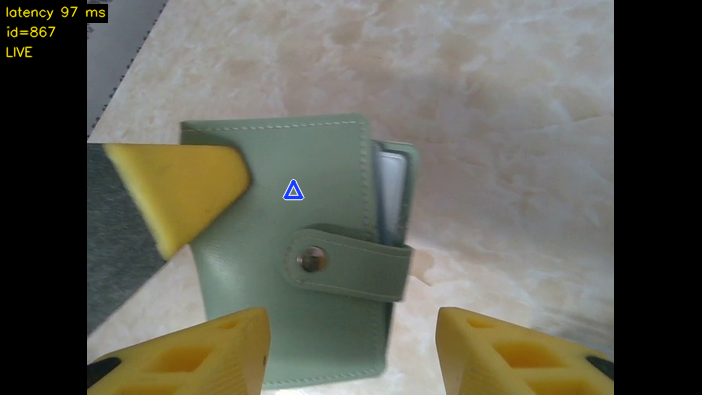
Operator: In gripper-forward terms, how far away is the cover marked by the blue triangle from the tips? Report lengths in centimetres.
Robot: 4.0
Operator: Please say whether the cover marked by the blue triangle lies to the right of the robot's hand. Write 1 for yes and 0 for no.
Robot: 0
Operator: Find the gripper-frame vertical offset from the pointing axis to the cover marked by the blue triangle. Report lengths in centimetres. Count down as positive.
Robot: -2.5
